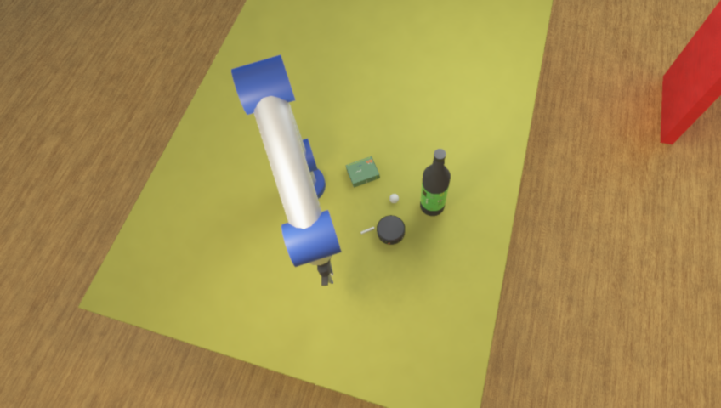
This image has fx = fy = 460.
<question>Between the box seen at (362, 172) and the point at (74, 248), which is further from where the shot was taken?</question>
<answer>point at (74, 248)</answer>
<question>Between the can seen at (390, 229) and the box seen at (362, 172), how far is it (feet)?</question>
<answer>0.7</answer>
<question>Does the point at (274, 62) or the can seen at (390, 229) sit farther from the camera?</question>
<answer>can seen at (390, 229)</answer>
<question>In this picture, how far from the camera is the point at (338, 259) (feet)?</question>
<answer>4.5</answer>
